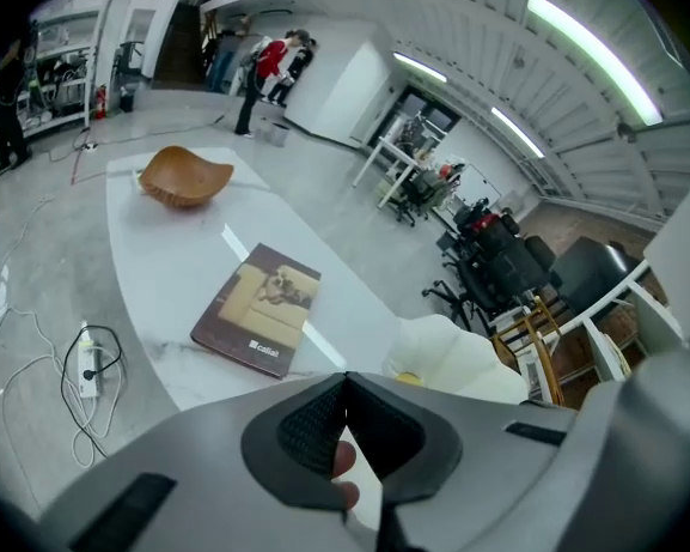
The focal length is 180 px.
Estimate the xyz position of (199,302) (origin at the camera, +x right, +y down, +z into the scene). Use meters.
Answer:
(-0.263, 0.046, 0.273)

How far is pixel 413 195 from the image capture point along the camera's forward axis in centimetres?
235.4

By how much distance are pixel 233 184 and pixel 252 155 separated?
1665 millimetres

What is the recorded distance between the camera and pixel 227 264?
348 mm

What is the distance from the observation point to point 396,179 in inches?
103.88

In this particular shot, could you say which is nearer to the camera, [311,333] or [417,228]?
[311,333]

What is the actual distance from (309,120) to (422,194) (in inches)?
118.51

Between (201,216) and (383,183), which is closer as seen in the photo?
(201,216)

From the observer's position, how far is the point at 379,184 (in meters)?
3.040

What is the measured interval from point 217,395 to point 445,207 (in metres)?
4.223

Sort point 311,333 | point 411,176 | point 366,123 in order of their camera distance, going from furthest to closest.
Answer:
point 366,123
point 411,176
point 311,333

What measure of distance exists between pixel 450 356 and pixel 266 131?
358.8cm

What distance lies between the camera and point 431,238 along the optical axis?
2.924 meters

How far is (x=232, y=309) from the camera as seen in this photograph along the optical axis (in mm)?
273

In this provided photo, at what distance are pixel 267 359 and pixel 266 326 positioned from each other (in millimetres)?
57

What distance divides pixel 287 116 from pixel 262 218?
459.7 cm

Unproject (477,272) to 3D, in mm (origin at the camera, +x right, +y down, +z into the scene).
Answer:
(1305, -43, 1548)

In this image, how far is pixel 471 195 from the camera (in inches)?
151.73

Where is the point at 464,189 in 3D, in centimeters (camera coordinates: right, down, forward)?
(303.8, -222.0, 389.1)

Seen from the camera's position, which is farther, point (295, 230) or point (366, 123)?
point (366, 123)

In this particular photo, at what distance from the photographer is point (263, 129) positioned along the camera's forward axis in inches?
91.03

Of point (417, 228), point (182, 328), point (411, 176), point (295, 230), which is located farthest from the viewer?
point (417, 228)

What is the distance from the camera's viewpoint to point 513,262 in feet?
4.325
